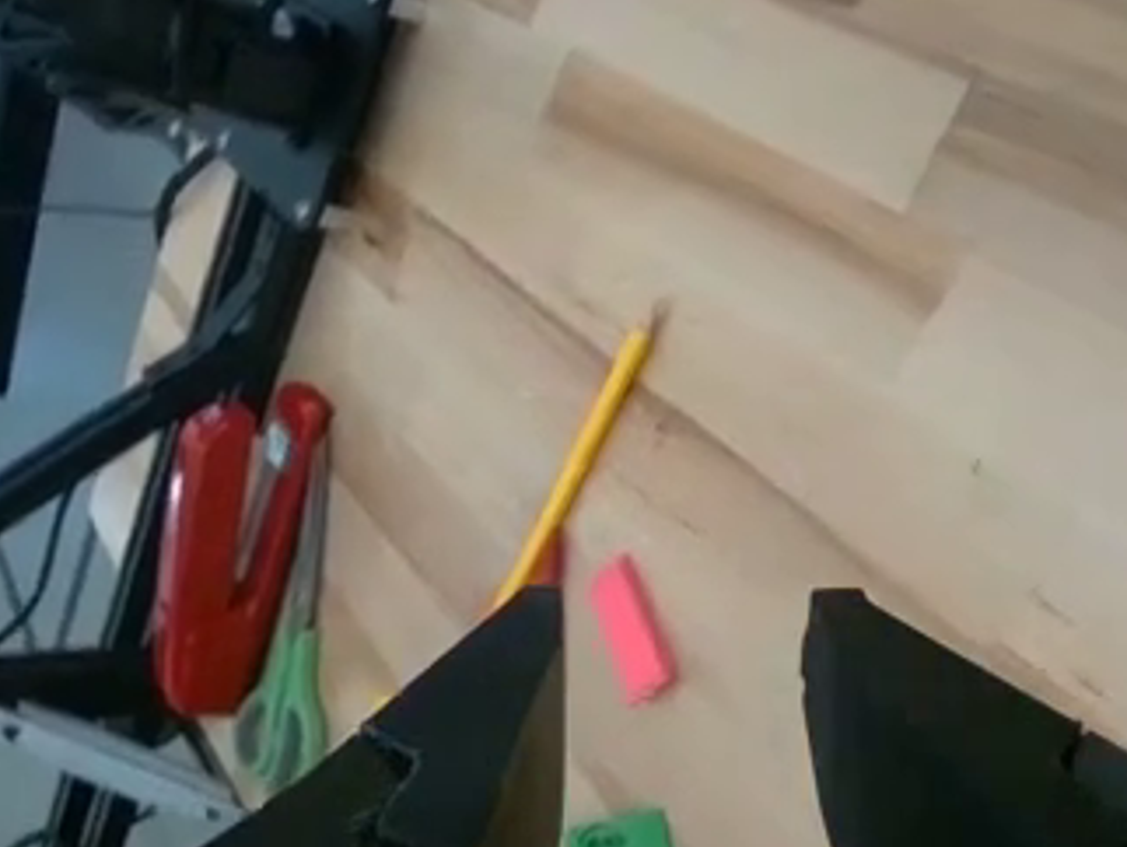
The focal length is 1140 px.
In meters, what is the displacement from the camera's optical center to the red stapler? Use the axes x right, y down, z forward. (-0.169, 0.013, 0.556)
